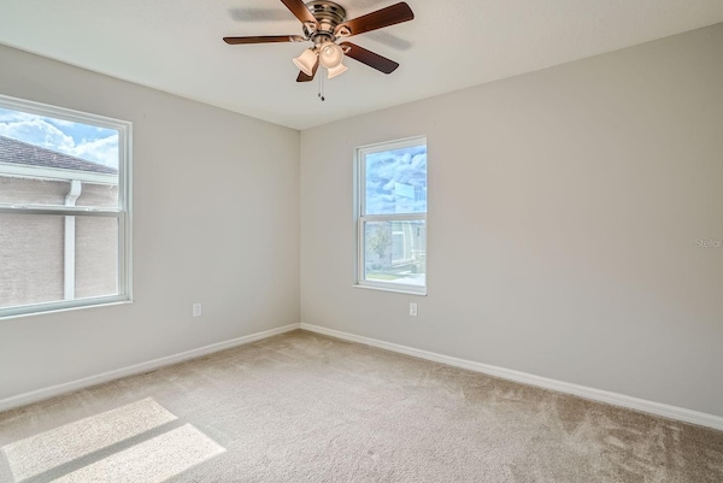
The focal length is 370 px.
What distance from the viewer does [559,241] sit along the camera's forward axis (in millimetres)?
2771

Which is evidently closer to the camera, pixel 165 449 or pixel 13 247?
pixel 165 449

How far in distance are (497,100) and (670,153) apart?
4.04 feet

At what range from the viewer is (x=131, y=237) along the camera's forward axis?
305 cm

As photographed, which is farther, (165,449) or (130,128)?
(130,128)

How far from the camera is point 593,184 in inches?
103

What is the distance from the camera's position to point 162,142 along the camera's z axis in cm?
323

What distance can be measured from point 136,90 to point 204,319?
2103 mm

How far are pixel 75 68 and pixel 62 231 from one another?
1.23 m

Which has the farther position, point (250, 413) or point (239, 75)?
point (239, 75)

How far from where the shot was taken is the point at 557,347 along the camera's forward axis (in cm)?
279

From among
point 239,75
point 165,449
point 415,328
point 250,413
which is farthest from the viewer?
point 415,328

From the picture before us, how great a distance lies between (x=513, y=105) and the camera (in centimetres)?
294

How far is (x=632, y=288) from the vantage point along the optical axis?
2.51 meters

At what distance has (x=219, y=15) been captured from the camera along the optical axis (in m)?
2.10

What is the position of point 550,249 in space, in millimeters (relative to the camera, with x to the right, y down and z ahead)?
(1429, 65, 2813)

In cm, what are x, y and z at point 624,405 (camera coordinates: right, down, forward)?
(179, 111, 252)

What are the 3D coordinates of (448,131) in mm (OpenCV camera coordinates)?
(776, -974, 3295)

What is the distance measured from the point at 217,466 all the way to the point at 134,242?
2.02 m

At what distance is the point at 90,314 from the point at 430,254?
2832 millimetres

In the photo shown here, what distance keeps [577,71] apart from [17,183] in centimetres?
403

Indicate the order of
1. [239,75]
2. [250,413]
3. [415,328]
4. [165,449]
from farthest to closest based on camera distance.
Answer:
[415,328] > [239,75] > [250,413] > [165,449]

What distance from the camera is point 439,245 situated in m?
3.39
